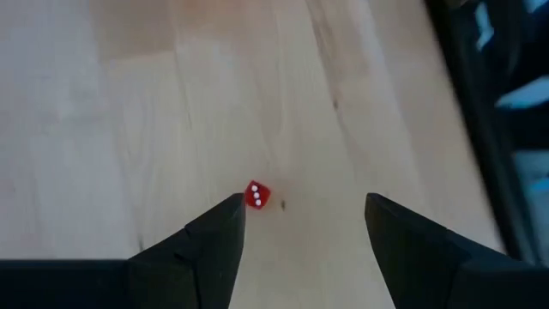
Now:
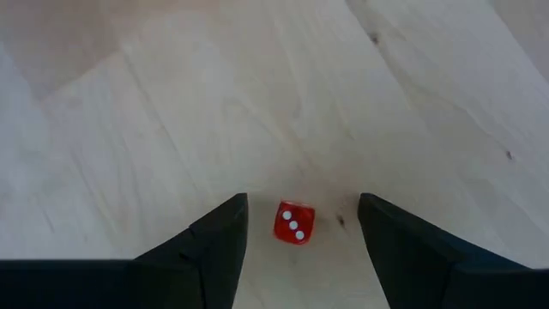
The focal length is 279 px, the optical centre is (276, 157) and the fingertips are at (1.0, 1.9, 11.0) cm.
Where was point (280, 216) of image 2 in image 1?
[249, 188]
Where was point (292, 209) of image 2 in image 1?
[257, 185]
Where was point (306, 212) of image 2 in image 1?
[265, 189]
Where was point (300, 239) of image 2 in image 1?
[258, 205]
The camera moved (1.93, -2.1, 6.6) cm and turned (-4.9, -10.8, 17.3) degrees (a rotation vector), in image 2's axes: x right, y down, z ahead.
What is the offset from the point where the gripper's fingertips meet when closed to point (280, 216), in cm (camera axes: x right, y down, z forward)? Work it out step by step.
Same point in image 1: (249, 188)
Lens distortion: small
With the camera's turn undone = (249, 188) rotated by (4.9, 10.8, -17.3) degrees = (308, 163)
Shift in y = 163 - 216 = -53 px
Pixels from centre = 163 - 157 = 6 px
Depth = (focal length * move down - pixels from centre * move ahead) / shift = (279 * (-2.1) - 6 * 6.6) / (-53) = (-585.9 - 39.6) / (-53) = -625.5 / (-53) = 11.8 cm
Right of the camera = (x - centre x) * depth / focal length = (280 - 276) * 11.8 / 279 = 0.2 cm
Down from the camera = (y - centre y) * depth / focal length = (216 - 157) * 11.8 / 279 = 2.5 cm
From the fingertips = (right, down, depth) - fingertips = (0.2, 2.5, 11.8) - (1.0, 1.9, 11.0) = (-0.8, 0.6, 0.8) cm
Between the fingers? maybe
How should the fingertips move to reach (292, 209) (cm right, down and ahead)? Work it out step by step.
Same point in image 1: (257, 185)
Lens distortion: small
With the camera's turn undone = (257, 185) rotated by (4.9, 10.8, -17.3) degrees = (315, 158)
Shift in y = 158 - 209 = -51 px
Pixels from centre = 158 - 157 = 1 px
Depth = (focal length * move down - pixels from centre * move ahead) / shift = (279 * (-2.1) - 1 * 6.6) / (-51) = (-585.9 - 6.6) / (-51) = -592.5 / (-51) = 11.6 cm
Right of the camera = (x - centre x) * depth / focal length = (292 - 276) * 11.6 / 279 = 0.7 cm
Down from the camera = (y - centre y) * depth / focal length = (209 - 157) * 11.6 / 279 = 2.2 cm
From the fingertips = (right, down, depth) - fingertips = (0.7, 2.2, 11.6) - (1.0, 1.9, 11.0) = (-0.3, 0.3, 0.6) cm
Between the fingers? maybe
